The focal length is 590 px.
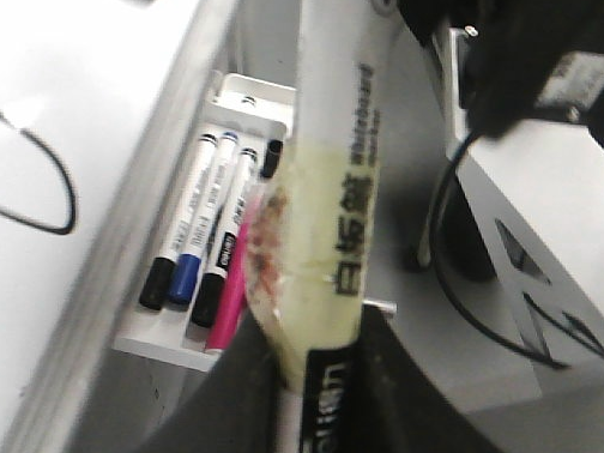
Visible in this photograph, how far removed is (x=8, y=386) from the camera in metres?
0.18

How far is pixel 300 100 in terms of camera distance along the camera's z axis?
0.09 meters

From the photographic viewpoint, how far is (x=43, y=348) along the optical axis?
19.3 centimetres

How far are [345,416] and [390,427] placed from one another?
0.02 metres

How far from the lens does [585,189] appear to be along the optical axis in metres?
0.43

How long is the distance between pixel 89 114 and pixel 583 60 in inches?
12.91

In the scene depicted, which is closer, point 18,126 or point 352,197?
point 352,197

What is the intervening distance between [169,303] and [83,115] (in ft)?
0.64

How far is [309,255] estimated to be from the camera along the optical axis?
3.62 inches

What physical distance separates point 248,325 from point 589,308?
1.283 ft

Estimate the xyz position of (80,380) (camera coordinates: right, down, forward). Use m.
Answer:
(-0.071, 0.049, 0.197)

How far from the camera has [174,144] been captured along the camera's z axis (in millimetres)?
257

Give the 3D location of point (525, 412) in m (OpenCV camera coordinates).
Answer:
(0.206, 0.170, 0.559)

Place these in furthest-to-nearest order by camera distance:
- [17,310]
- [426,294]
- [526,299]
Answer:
[426,294]
[526,299]
[17,310]

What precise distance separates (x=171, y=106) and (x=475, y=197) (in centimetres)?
26.2

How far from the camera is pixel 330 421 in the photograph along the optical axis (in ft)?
0.32

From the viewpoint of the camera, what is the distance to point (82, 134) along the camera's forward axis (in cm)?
22.2

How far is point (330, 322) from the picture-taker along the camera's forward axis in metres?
0.09

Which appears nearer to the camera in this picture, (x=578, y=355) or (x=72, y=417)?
(x=72, y=417)

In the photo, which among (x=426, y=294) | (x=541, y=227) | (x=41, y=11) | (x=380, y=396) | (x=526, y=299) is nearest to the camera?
(x=380, y=396)

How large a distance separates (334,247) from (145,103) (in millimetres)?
183

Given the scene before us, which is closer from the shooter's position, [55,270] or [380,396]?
[380,396]

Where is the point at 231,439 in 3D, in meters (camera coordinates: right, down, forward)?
(-0.008, 0.025, 0.072)
